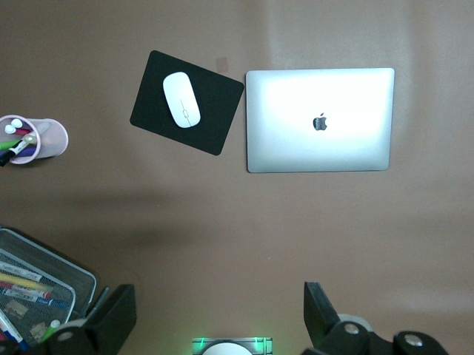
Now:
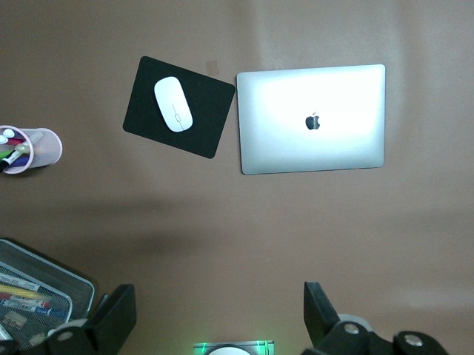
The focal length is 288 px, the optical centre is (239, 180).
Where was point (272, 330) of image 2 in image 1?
[271, 327]
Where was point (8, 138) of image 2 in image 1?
[16, 128]
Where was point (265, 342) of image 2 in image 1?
[263, 339]
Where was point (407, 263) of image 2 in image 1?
[407, 266]
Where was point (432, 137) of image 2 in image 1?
[437, 142]
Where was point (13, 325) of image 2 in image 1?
[14, 314]
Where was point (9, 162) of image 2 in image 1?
[16, 152]
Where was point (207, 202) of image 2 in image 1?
[212, 198]
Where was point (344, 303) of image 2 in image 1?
[344, 303]
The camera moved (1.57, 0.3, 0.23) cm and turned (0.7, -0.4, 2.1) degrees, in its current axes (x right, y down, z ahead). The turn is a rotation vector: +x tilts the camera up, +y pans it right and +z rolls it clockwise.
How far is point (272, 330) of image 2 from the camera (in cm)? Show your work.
In image 1: (271, 327)
Lens distortion: small
With the camera's turn undone = (271, 327) rotated by (-0.7, 0.4, -2.1) degrees = (279, 330)
Parallax in x = 279 − 272 = 7 px, too small to triangulate
Estimated depth ≈ 68.7 cm
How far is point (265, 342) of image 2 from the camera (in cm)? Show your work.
In image 1: (263, 339)
Lens distortion: small
With the camera's turn undone = (263, 339) rotated by (-0.7, 0.4, -2.1) degrees = (271, 343)
Parallax in x = 271 − 265 = 6 px, too small to triangulate
Estimated depth ≈ 69.2 cm
